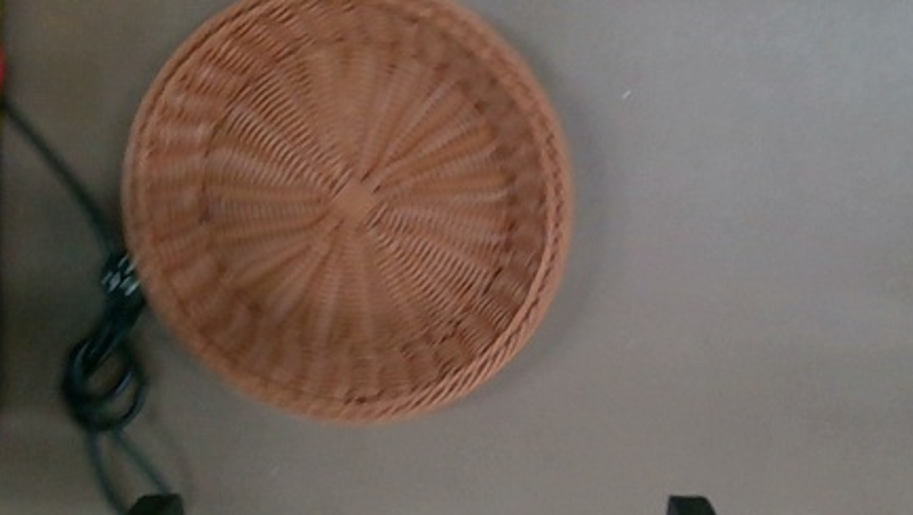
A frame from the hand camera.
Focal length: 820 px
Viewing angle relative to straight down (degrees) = 12
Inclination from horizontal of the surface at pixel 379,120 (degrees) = 1
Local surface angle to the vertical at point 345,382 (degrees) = 40
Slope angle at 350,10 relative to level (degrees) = 58
